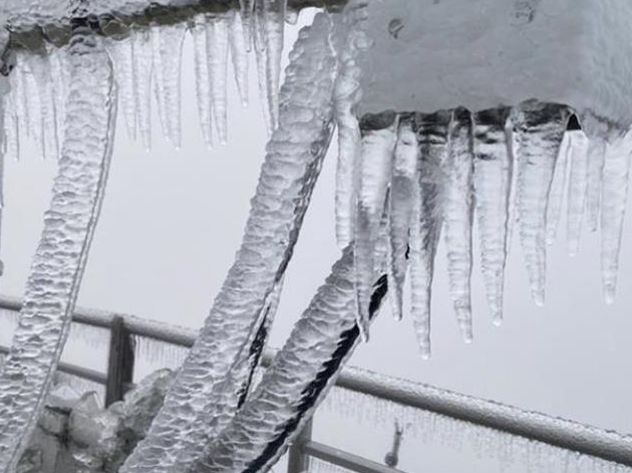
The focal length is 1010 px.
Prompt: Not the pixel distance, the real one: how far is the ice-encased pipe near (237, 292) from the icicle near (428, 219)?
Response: ~0.39 m.

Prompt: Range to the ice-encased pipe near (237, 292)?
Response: ~1.72 m.

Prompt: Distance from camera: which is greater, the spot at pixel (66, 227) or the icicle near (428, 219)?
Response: The spot at pixel (66, 227).

